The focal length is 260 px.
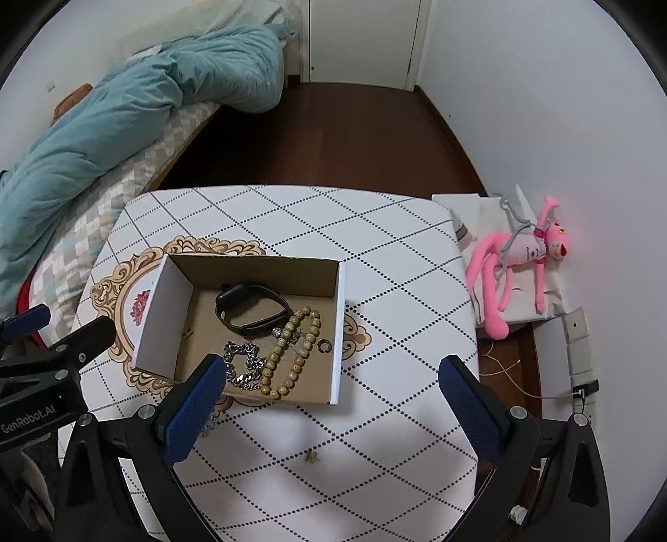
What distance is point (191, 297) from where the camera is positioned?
274 millimetres

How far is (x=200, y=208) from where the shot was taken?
34.3cm

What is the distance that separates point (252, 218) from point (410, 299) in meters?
0.230

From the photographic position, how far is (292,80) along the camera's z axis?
1.616 metres

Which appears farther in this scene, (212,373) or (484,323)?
(484,323)

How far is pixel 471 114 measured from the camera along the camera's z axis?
0.932m

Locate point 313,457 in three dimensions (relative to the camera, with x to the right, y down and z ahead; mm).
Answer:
(-17, 166, 204)

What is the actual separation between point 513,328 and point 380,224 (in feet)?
1.983

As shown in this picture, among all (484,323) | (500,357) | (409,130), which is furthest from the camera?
(409,130)

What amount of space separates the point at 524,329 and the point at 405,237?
68.2cm

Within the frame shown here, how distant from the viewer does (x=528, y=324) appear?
2.156 ft

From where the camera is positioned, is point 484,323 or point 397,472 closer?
point 397,472

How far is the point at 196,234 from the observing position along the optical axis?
32.0 cm

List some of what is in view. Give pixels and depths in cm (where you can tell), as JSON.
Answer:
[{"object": "pink plush", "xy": [521, 247], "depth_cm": 55.7}, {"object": "silver chain", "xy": [246, 365]}, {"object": "black watch", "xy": [250, 311], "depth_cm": 26.9}, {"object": "small dark ring", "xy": [324, 345]}]

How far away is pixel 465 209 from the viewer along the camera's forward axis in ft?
2.213

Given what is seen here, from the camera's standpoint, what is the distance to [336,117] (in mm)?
1310

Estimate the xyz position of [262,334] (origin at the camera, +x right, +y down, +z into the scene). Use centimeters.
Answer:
(-7.1, 5.2, 25.7)

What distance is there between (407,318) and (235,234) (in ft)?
0.786
